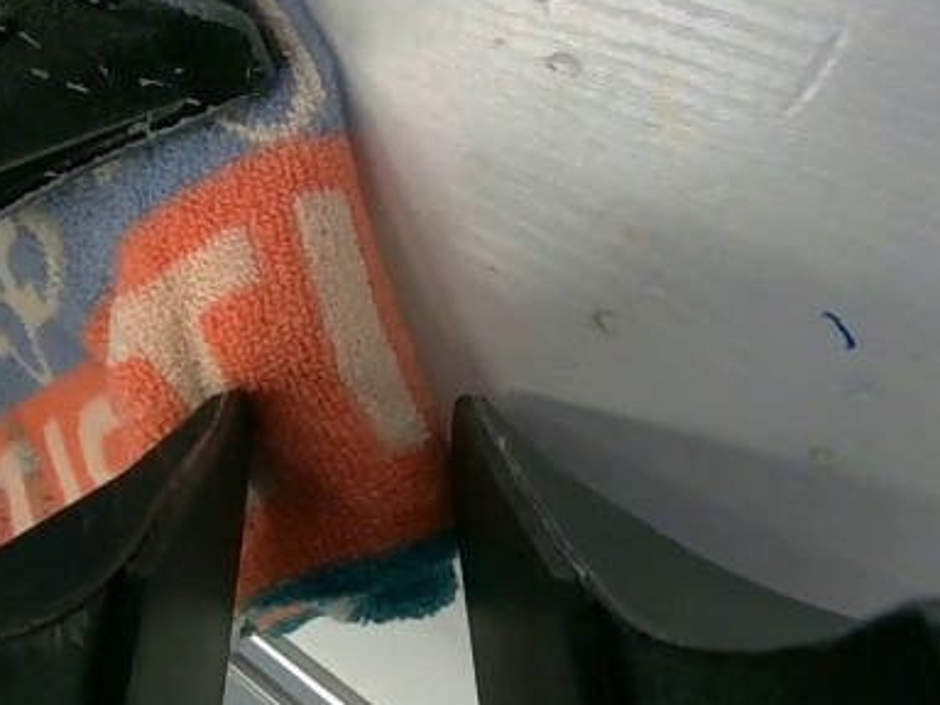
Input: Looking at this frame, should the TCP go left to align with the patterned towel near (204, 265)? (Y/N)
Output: Y.
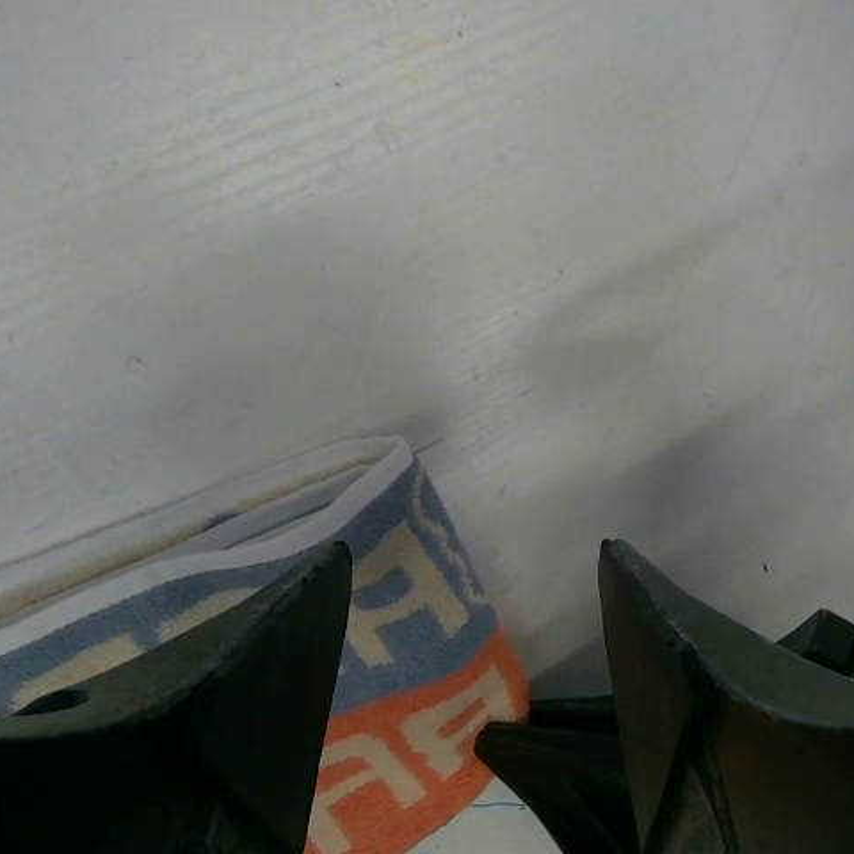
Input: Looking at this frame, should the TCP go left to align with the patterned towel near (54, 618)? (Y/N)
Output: Y.
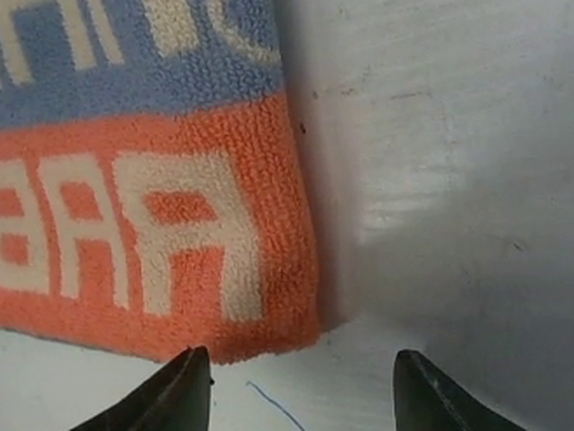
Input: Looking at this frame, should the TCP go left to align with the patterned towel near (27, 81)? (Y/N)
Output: Y.
